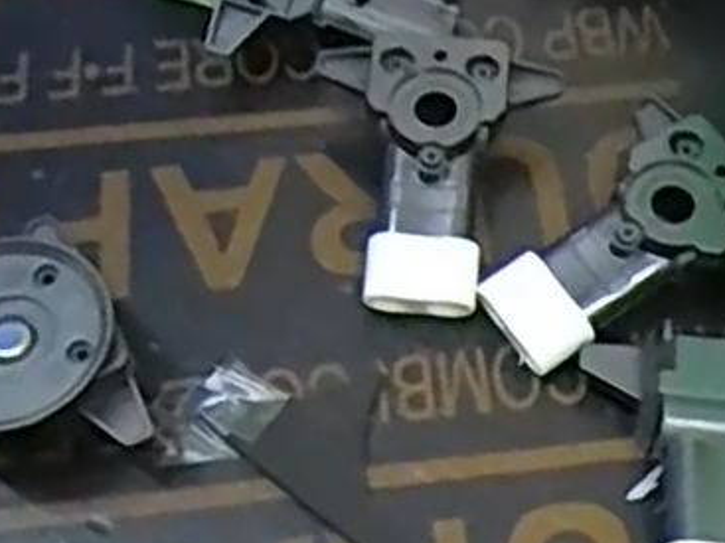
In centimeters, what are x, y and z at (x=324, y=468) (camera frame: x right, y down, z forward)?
(-0.8, 4.3, 27.6)

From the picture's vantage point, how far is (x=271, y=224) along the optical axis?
0.311m

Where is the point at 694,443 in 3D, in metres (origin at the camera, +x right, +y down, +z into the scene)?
(0.070, 0.036, 0.260)

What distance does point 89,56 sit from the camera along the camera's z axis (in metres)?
0.339

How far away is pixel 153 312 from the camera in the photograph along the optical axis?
0.299 meters

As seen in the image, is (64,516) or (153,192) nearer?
(64,516)

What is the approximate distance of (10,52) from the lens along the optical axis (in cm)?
34.1

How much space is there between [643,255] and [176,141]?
120 millimetres

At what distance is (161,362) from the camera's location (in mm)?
292

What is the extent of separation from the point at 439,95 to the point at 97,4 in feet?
0.353

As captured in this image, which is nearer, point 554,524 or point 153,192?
point 554,524

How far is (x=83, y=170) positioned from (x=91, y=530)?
9.4 centimetres

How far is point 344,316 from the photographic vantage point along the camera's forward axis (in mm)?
297

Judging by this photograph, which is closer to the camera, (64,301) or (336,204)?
(64,301)

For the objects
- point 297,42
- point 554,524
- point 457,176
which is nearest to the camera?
point 554,524

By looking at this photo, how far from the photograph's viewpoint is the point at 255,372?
0.950ft

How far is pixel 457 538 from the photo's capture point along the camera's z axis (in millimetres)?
268

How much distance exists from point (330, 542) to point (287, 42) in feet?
0.442

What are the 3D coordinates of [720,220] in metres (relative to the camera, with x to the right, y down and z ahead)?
(0.080, -0.012, 0.277)

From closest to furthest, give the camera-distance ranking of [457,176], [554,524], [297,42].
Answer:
[554,524]
[457,176]
[297,42]

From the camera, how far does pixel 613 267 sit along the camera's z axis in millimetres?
283

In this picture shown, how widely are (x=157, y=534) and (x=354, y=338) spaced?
2.43 inches

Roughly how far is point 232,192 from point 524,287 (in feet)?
0.257
